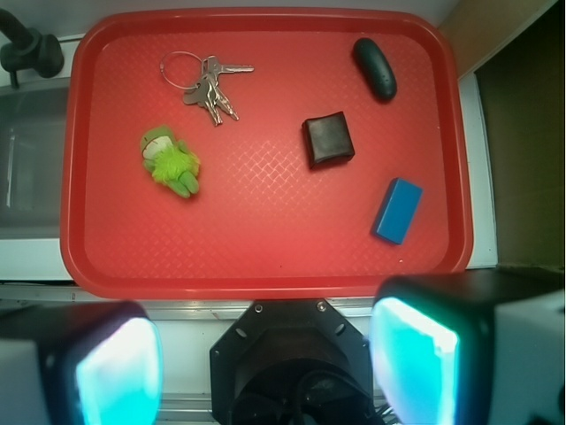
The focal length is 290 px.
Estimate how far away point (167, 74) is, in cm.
30.5
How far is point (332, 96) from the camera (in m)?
0.307
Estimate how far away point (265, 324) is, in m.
0.276
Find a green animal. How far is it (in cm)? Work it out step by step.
Position in the image: (172, 164)
Opposite edges: (146, 133), (196, 193)
Span in pixels = sqrt((196 - 146)^2 + (193 - 133)^2) = 78 px
Actual span ≈ 7.3 cm
Distance from the camera = focal length * actual span / span in pixels = 290 * 7.3 / 78 = 27.1 cm
